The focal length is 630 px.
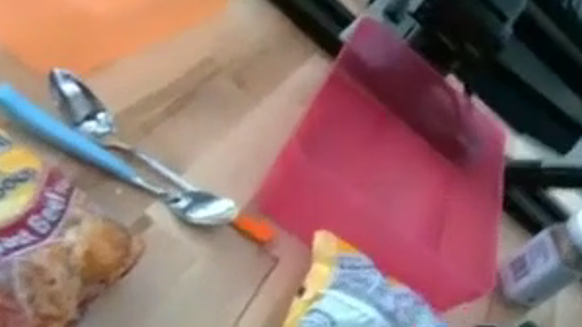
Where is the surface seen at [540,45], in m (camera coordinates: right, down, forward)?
(0.419, -0.200, 1.041)

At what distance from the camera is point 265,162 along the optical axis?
50.3 centimetres

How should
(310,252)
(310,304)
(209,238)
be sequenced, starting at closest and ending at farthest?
(310,304) → (209,238) → (310,252)

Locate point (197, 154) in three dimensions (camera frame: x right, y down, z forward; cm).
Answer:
(-6.4, -0.5, 46.9)

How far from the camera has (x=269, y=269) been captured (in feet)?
1.421

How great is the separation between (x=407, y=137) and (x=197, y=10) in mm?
235

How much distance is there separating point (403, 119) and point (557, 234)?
0.208 metres

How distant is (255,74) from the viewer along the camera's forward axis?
57.1cm

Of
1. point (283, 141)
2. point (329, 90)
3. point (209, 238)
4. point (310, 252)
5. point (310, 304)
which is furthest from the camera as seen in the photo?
point (329, 90)

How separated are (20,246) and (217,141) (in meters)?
0.209

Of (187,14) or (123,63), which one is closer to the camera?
(123,63)

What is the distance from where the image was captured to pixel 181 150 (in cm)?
46.2

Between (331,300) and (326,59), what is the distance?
326 millimetres

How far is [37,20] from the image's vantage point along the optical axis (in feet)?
1.388

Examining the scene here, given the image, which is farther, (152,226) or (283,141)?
(283,141)

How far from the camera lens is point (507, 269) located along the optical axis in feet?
1.845

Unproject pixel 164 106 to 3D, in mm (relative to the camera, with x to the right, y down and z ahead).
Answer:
(-88, -40, 482)

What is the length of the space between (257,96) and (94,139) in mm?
168

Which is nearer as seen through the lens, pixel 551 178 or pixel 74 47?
pixel 74 47

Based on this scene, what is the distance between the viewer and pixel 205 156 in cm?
47.1

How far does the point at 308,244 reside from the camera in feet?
1.529

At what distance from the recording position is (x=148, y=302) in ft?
1.208

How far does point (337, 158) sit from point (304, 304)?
0.644 ft
